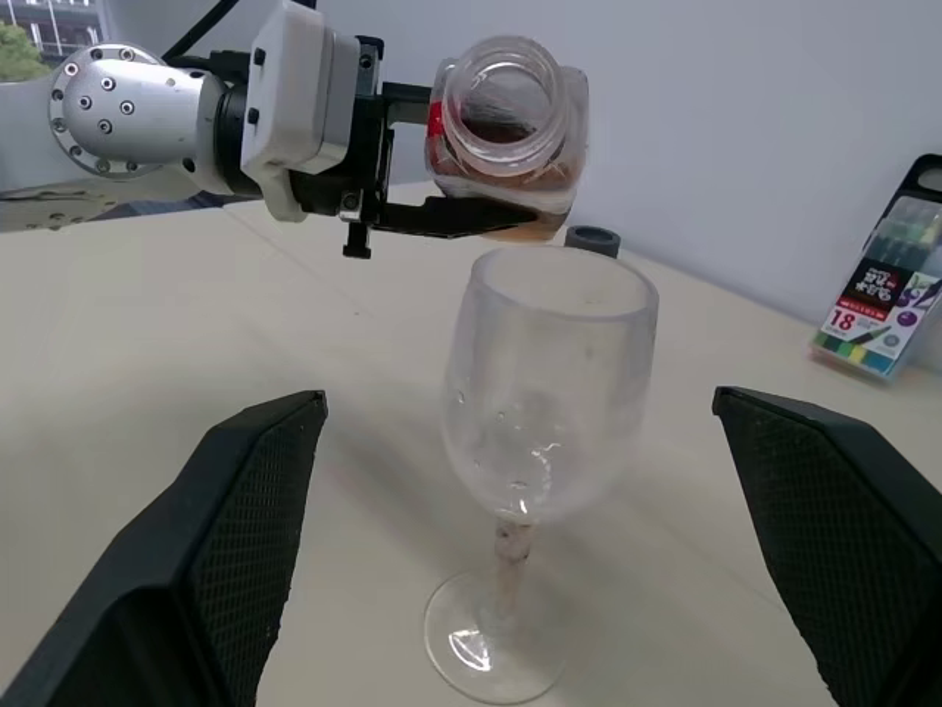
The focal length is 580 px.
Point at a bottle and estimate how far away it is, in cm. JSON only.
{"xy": [508, 117], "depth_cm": 21.0}
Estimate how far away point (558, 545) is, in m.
0.316
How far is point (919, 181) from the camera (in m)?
0.519
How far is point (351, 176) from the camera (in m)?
0.248
